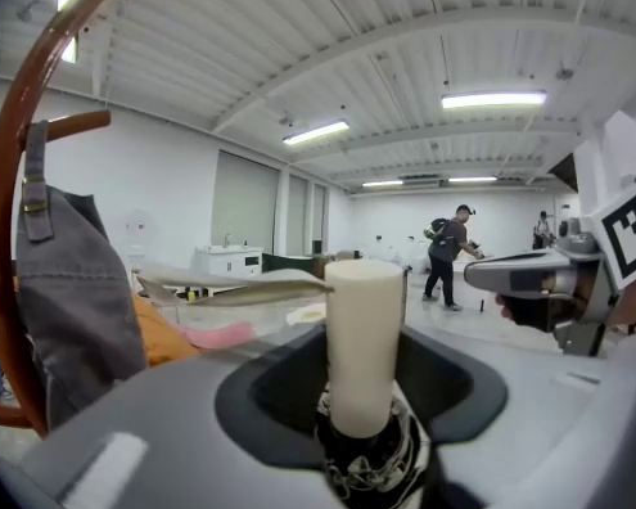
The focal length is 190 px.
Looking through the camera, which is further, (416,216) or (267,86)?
(416,216)

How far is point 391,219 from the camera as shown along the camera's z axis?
529.7 cm

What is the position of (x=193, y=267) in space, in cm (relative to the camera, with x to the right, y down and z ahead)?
(-200.0, 24.7, 295.7)

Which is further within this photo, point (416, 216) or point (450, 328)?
point (416, 216)

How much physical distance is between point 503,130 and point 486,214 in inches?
113.44

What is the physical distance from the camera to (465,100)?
4.087 ft

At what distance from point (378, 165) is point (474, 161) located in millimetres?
2320

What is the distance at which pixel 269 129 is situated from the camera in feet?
9.743

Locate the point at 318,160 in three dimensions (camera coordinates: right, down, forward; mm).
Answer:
(-53, -2255, 4327)

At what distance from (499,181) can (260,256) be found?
19.661 ft

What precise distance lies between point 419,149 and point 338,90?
2.251m

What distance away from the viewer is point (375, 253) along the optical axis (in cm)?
567.5

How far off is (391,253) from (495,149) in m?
3.790

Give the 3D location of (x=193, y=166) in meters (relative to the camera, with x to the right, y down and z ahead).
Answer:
(-2.052, -1.337, 2.745)

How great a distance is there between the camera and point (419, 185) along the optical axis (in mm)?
4562

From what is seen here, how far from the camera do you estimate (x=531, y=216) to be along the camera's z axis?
10.193 ft

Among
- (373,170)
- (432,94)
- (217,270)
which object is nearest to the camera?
(432,94)

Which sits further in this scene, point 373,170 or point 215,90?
point 373,170

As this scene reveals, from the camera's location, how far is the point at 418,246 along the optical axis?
16.178ft

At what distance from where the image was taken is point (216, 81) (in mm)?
1754

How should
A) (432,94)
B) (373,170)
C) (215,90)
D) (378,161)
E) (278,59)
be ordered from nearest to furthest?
(278,59)
(432,94)
(215,90)
(378,161)
(373,170)

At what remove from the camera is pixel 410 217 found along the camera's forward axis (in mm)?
4974

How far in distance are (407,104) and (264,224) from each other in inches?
136.11
